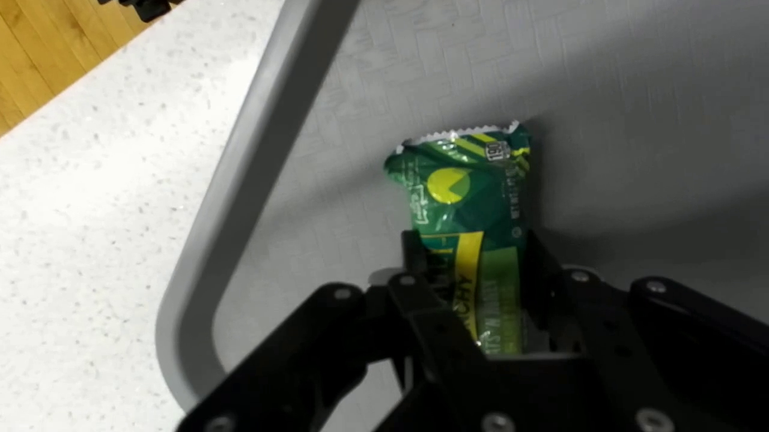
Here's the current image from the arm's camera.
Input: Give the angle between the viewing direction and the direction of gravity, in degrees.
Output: 18
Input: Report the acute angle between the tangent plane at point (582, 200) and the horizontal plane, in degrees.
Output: 1
